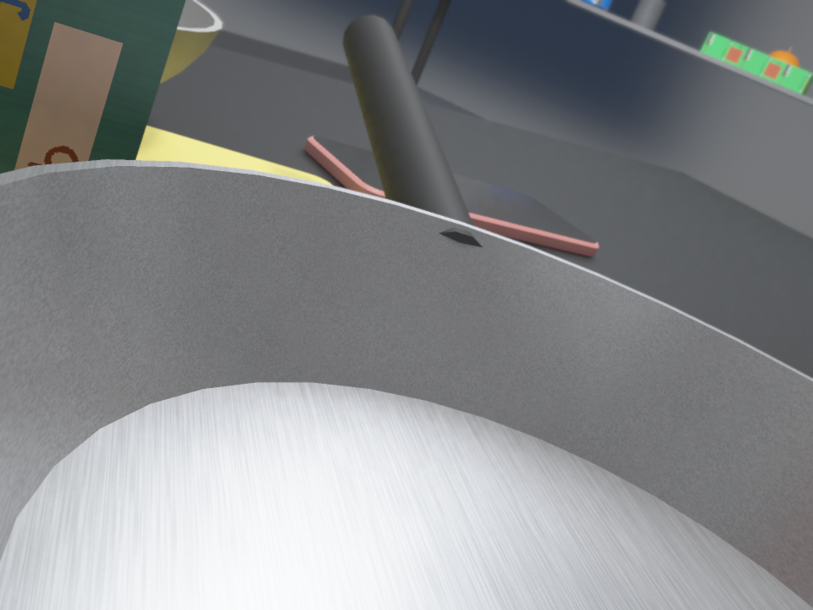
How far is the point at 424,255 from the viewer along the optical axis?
252mm

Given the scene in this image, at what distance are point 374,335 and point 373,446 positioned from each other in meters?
0.037

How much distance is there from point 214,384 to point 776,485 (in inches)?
5.57

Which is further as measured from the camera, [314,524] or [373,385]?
[373,385]

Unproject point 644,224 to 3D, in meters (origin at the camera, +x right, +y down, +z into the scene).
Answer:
(0.170, -0.058, 0.691)

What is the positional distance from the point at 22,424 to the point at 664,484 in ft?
0.534

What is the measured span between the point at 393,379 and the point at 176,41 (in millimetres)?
158

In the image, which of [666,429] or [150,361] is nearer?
[150,361]

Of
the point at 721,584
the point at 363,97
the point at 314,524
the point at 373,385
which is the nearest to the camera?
the point at 314,524

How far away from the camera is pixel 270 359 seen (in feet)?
0.736

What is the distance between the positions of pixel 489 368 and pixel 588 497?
43 mm

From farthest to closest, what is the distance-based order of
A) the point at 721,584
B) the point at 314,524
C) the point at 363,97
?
the point at 363,97, the point at 721,584, the point at 314,524

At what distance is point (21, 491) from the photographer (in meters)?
0.152

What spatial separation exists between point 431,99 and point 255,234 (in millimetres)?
1738

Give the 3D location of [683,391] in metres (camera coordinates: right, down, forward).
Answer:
(0.073, 0.023, 0.258)

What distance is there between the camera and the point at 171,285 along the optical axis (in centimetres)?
20.1

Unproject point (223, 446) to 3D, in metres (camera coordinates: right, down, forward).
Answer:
(-0.036, 0.028, 0.191)

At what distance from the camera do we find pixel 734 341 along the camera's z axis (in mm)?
260

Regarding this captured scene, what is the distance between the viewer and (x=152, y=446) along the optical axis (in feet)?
0.596

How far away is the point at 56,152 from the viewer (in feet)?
0.706

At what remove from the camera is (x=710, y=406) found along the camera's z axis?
0.256 metres

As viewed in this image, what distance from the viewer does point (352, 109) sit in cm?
64.6

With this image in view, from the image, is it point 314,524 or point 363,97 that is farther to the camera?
point 363,97
